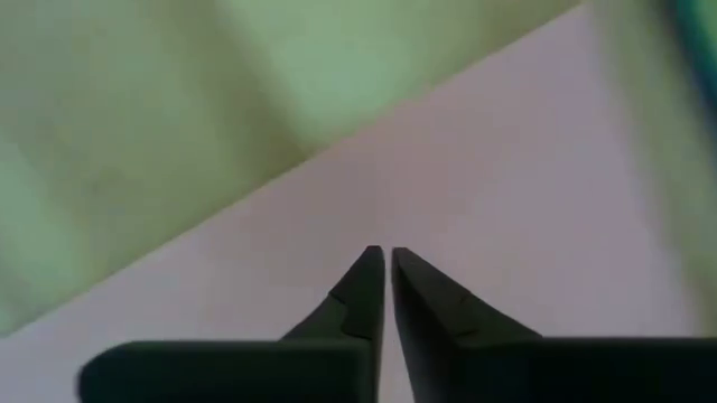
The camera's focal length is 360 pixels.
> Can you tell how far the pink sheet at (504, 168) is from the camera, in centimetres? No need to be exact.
13cm.
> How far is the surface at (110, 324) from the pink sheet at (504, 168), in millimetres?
150mm.
